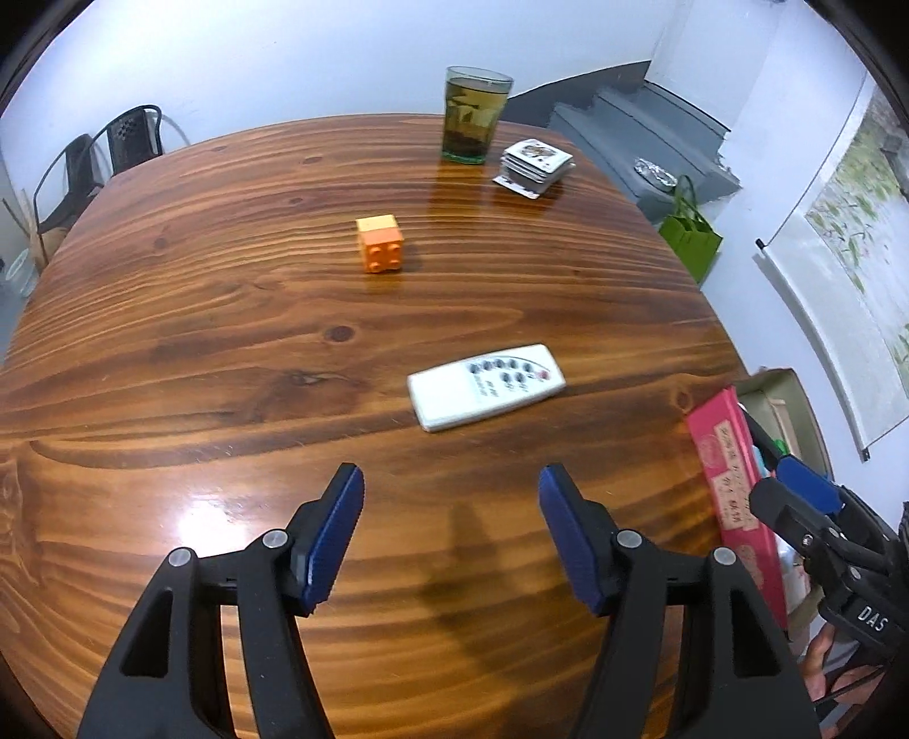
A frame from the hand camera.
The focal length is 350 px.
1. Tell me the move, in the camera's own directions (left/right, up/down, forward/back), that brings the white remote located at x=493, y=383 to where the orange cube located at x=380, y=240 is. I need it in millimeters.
Left by 84 millimeters, up by 113 millimeters and forward by 32 millimeters.
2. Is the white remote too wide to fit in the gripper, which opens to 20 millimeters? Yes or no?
Yes.
